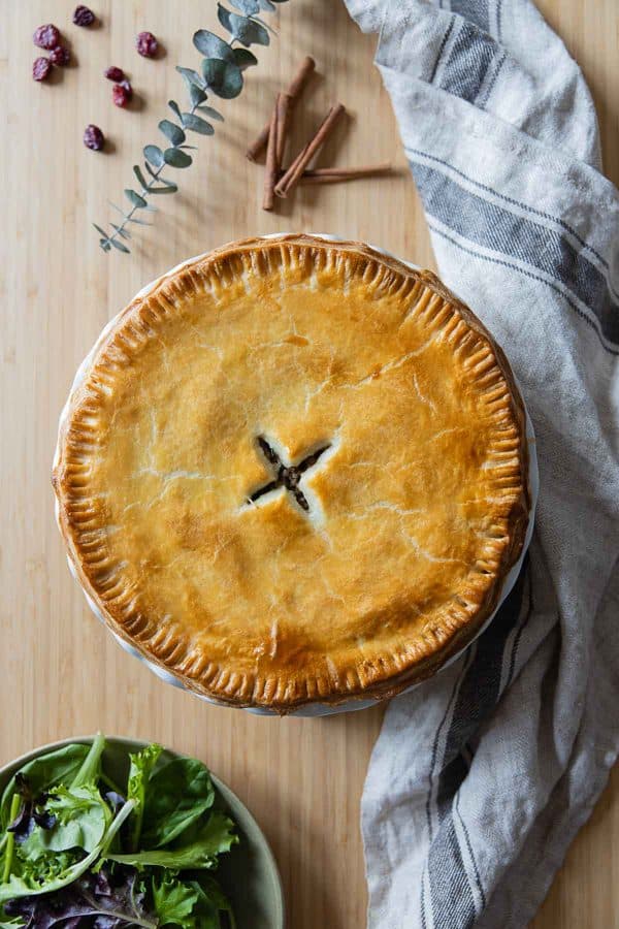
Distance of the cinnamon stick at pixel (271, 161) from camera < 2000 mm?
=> Yep.
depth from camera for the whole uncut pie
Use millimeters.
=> It's roughly 811 mm from the lens.
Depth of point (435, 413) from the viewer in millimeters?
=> It's 802 mm away.
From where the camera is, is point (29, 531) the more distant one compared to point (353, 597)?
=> Yep.
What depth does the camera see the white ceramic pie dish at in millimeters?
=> 819 mm, roughly.
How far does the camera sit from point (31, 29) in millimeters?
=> Estimated at 935 mm.
